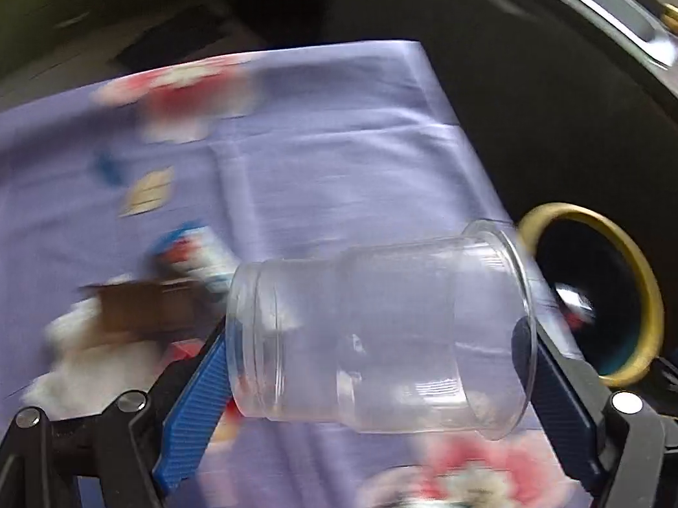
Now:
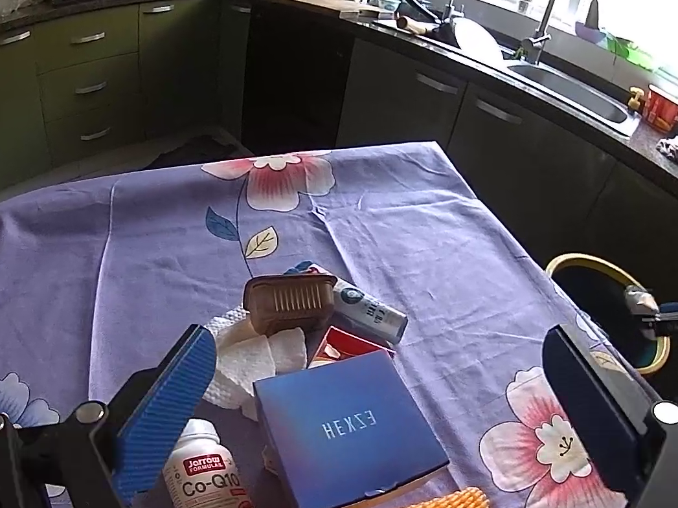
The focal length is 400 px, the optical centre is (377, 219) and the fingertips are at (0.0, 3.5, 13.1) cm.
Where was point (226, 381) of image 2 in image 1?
[73, 400]
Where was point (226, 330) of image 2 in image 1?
[84, 327]
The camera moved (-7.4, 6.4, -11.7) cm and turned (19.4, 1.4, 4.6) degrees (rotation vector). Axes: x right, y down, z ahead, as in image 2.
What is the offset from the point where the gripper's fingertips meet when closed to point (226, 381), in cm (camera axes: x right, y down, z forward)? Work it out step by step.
In image 1: (73, 400)
Lens distortion: too large to triangulate
Depth ~ 22.8 cm
Right of the camera ~ -9.7 cm
Down from the camera ~ 10.4 cm
Offset = (right, down, depth) - fingertips = (-9.7, 10.4, 22.8) - (0.0, 3.5, 13.1) = (-9.7, 6.9, 9.7) cm
Would closing now pinch that exact spot? no
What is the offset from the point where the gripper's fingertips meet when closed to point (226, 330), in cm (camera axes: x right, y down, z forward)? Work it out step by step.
In image 1: (84, 327)
Lens distortion: too large to triangulate
Depth ~ 28.1 cm
Right of the camera ~ -11.6 cm
Down from the camera ~ 8.5 cm
Offset = (right, down, depth) - fingertips = (-11.6, 8.5, 28.1) - (0.0, 3.5, 13.1) = (-11.6, 5.0, 15.0) cm
Would closing now pinch that exact spot? no
